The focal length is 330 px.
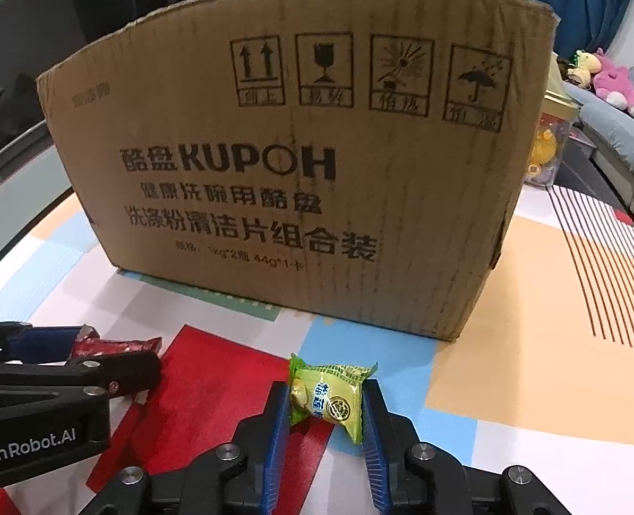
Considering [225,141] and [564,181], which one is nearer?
[225,141]

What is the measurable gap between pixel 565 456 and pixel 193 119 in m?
0.21

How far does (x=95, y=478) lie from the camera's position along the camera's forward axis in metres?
0.10

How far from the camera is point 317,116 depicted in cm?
9.5

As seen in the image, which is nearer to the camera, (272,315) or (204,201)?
(204,201)

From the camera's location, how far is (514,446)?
0.349 feet

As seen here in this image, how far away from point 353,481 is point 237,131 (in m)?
0.14

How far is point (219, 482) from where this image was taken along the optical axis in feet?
0.20

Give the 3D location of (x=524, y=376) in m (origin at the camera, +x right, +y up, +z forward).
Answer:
(0.105, -0.057, 0.133)

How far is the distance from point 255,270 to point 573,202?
324 mm

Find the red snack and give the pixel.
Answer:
(118, 346)

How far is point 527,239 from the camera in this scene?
0.710 feet

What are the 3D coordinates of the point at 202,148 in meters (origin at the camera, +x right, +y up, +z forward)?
(-0.043, 0.043, 0.116)

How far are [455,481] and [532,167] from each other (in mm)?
319

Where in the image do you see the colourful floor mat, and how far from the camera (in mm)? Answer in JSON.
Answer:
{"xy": [558, 361], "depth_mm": 136}

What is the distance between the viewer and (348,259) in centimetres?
13.3

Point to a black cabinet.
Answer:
(107,5)

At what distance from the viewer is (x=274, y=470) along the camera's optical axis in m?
0.07

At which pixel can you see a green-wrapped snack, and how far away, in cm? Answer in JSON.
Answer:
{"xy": [327, 398], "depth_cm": 10.9}

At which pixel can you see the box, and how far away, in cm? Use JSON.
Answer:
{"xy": [298, 175], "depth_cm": 11.3}

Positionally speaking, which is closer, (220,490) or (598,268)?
(220,490)

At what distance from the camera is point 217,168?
121 mm
